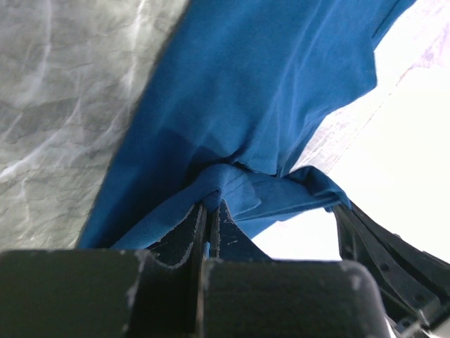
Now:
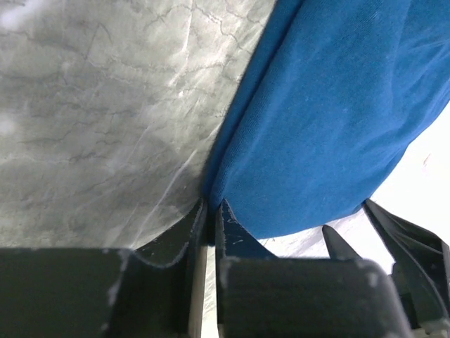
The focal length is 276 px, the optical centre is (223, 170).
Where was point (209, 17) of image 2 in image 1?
[45, 199]
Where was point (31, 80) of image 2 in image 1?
out of view
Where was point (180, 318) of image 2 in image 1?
on the gripper
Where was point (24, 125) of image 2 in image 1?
out of view
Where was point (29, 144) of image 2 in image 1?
out of view
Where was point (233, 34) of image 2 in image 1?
[71, 197]
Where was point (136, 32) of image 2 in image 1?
out of view
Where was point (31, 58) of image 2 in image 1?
out of view
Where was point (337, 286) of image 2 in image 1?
on the gripper
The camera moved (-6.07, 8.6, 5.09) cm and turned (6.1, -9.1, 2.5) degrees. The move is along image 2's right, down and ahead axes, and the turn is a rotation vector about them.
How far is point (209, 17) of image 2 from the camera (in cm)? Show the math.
Same point in image 1: (45, 199)
Lens distortion: small
Without the rotation = (45, 199) rotated by (-6.1, 9.1, -2.5) degrees = (101, 232)
Shift in y = 232 - 17 = 215 px
Pixels from centre = 232 - 170 = 62 px
Depth = (focal length * move down - pixels from centre * move ahead) / shift = (276 * 8.6 - 62 * 5.09) / 215 = (2373.6 - 315.58) / 215 = 2058.02 / 215 = 9.6 cm
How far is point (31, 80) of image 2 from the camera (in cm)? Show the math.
Same point in image 1: out of view, so can't triangulate
Depth: about 7.4 cm
